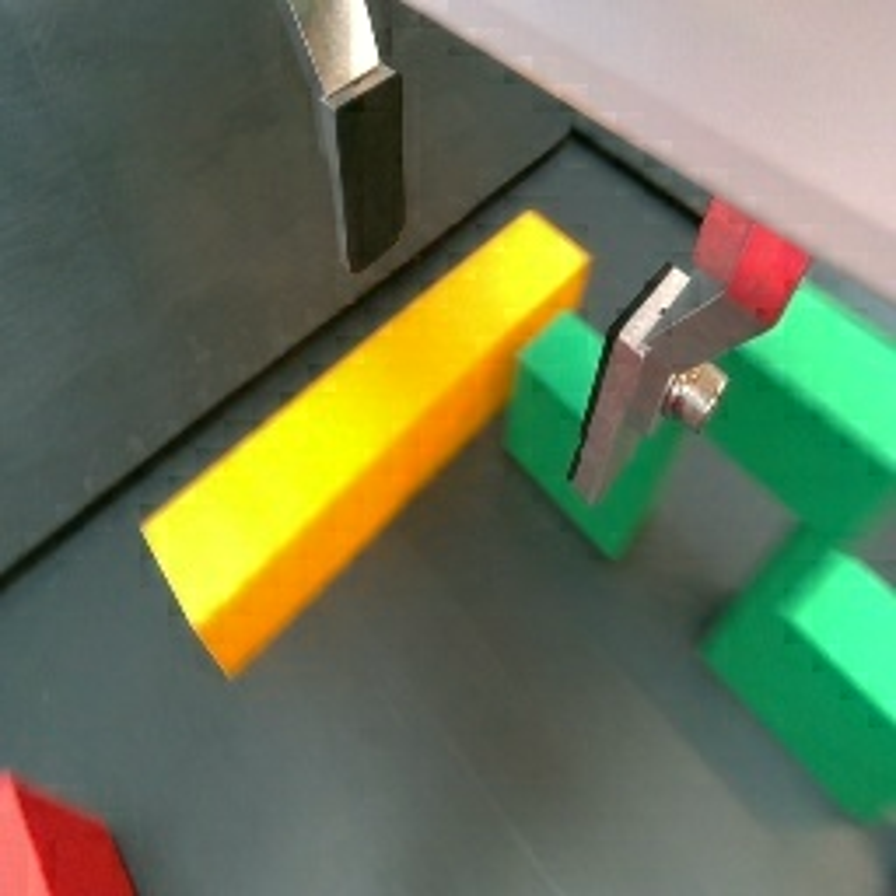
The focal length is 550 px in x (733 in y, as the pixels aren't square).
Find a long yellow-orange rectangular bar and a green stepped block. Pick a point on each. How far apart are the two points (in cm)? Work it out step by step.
Long yellow-orange rectangular bar: at (246, 547), depth ≈ 18.1 cm
Green stepped block: at (806, 407), depth ≈ 13.2 cm
Difference across the image ≈ 15.6 cm
Depth difference = 18.1 - 13.2 = 4.9 cm
Distance = sqrt(difference across the image^2 + depth difference^2) = sqrt(15.6^2 + 4.9^2) = 16.4 cm
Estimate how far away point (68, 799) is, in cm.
17.9
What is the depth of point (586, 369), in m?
0.209
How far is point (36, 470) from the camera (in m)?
0.211
